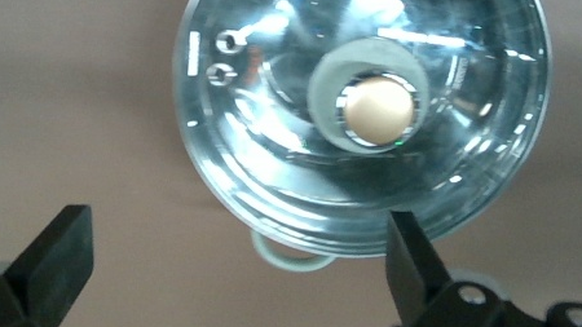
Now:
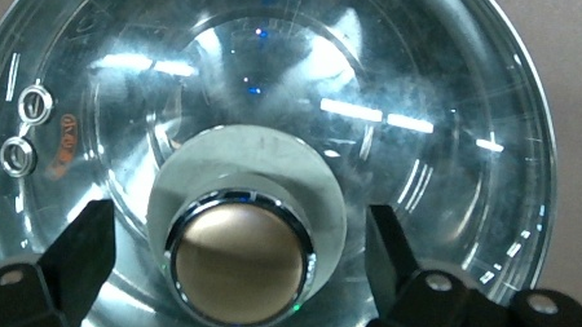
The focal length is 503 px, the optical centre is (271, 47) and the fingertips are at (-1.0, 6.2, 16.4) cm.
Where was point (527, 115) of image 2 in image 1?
[530, 26]
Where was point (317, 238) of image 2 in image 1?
[418, 95]
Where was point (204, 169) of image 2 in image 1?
[346, 66]
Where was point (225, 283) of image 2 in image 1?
[373, 122]
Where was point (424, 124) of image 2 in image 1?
[457, 40]
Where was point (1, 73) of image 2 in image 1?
[201, 26]
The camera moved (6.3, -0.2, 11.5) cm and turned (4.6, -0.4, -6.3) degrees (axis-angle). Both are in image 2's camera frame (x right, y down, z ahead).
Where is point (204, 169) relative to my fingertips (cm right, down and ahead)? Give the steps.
In image 1: (346, 66)
Lens distortion: small
Corrected for the turn = (346, 66) rotated by (-4.6, 0.4, 6.3) degrees = (345, 115)
Parallax in x = 345 - 204 = 141 px
Pixels from centre = 345 - 271 = 74 px
Depth = (focal length * move right - pixels from centre * move ahead) / parallax = (503 * 6.3 - 74 * 11.5) / 141 = (3168.9 - 851) / 141 = 2317.9 / 141 = 16.4 cm
Right of the camera = (x - centre x) * depth / focal length = (204 - 271) * 16.4 / 503 = -2.2 cm
Down from the camera = (y - centre y) * depth / focal length = (169 - 47) * 16.4 / 503 = 4.0 cm
From the fingertips = (right, down, depth) - fingertips = (-2.2, 4.0, 16.4) - (-1.0, 6.2, 16.4) = (-1.2, -2.2, 0.0) cm
Between the fingers? no
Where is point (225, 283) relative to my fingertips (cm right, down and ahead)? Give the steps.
In image 1: (373, 122)
Lens distortion: small
Corrected for the turn = (373, 122) rotated by (-4.6, 0.4, 6.3) degrees = (367, 175)
Parallax in x = 367 - 225 = 142 px
Pixels from centre = 367 - 271 = 96 px
Depth = (focal length * move right - pixels from centre * move ahead) / parallax = (503 * 6.3 - 96 * 11.5) / 142 = (3168.9 - 1104) / 142 = 2064.9 / 142 = 14.5 cm
Right of the camera = (x - centre x) * depth / focal length = (225 - 271) * 14.5 / 503 = -1.3 cm
Down from the camera = (y - centre y) * depth / focal length = (283 - 47) * 14.5 / 503 = 6.8 cm
From the fingertips = (right, down, depth) - fingertips = (-1.3, 6.8, 14.5) - (-1.0, 6.2, 16.4) = (-0.3, 0.6, -1.9) cm
Between the fingers? yes
